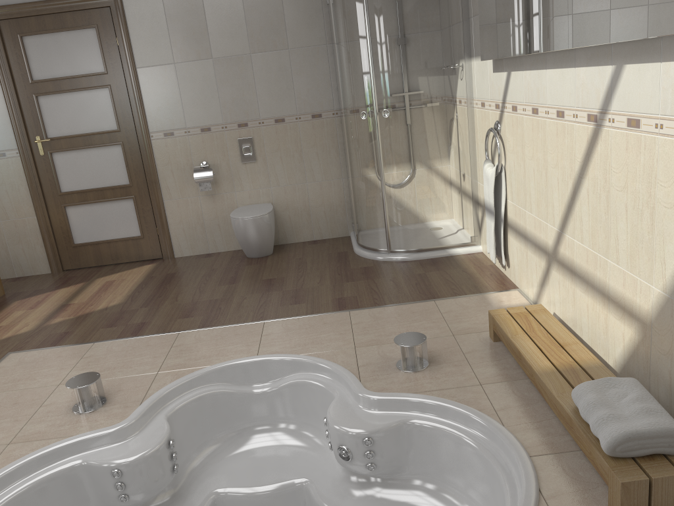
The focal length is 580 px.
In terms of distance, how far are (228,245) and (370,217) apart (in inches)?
55.3

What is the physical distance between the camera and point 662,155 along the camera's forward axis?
71.6 inches

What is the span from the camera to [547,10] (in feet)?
7.69

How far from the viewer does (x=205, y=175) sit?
471cm

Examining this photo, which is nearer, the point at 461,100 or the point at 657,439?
the point at 657,439

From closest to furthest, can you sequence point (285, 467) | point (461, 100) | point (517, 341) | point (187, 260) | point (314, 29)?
point (517, 341), point (285, 467), point (461, 100), point (314, 29), point (187, 260)

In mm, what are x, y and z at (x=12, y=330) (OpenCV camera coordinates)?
(-2102, 501, 3778)

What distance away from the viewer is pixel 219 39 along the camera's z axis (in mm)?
4563

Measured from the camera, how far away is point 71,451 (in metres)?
2.38

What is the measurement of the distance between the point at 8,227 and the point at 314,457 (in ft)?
11.9

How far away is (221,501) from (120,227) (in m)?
3.02

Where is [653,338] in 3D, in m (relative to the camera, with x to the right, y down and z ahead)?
(1.09, 0.30, 2.01)

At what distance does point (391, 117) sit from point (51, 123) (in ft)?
9.17

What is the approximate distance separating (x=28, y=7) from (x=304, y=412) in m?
3.77

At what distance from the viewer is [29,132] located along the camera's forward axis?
4719 mm

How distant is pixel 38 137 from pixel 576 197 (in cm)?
416

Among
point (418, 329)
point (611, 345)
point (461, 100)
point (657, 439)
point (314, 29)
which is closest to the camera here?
point (657, 439)

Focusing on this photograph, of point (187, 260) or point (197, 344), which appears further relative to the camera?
point (187, 260)

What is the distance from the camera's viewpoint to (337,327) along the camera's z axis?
126 inches

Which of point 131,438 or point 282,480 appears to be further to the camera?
point 282,480

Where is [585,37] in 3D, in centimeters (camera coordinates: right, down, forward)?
(87, -76, 205)

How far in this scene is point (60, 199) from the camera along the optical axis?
4881 mm

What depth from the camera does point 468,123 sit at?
3.96 metres
